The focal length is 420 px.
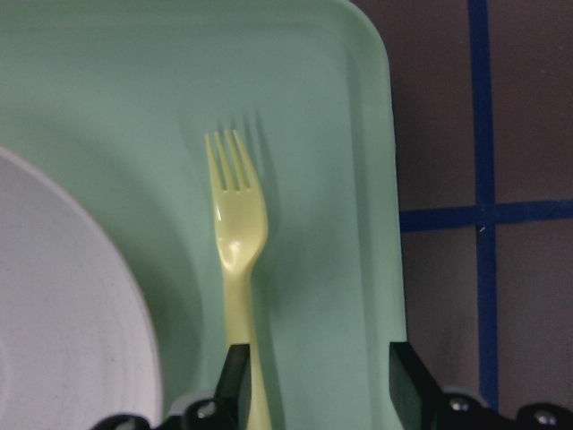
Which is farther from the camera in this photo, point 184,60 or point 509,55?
point 509,55

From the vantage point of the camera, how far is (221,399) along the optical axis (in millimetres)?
116

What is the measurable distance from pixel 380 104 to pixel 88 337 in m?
0.159

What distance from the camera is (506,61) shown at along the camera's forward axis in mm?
198

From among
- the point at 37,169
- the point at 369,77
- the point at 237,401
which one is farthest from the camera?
the point at 369,77

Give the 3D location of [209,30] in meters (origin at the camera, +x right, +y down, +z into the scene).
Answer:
(-0.033, -0.079, 0.176)

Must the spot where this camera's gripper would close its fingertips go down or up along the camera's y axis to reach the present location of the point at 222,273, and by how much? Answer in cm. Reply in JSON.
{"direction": "up", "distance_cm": 3.3}

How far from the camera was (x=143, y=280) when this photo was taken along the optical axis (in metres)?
0.175

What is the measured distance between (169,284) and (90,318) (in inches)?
1.32

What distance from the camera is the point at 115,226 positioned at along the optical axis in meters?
0.172

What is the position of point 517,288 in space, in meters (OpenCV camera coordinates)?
(0.114, 0.036, 0.205)

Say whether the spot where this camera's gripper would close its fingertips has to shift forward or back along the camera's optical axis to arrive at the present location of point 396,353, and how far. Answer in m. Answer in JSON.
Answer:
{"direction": "back", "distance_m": 0.024}

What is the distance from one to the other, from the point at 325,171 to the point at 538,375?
15.1 cm

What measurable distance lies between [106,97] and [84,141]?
0.066 feet

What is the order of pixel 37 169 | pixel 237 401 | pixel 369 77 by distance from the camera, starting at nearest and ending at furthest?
pixel 237 401, pixel 37 169, pixel 369 77

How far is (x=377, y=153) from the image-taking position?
0.615ft

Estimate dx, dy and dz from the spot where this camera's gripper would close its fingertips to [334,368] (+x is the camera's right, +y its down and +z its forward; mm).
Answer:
(9, 12, 30)

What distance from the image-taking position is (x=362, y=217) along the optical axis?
0.617 feet

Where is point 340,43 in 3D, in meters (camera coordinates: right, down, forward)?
(0.024, -0.077, 0.185)

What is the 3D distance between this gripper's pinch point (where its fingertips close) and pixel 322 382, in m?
0.035

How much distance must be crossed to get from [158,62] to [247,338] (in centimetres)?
12.3

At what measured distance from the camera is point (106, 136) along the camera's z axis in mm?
171

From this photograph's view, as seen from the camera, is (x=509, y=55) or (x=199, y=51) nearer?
(x=199, y=51)

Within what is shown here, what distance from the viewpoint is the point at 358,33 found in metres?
0.184

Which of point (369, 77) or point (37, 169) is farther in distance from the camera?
point (369, 77)

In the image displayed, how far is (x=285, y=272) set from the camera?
0.185m
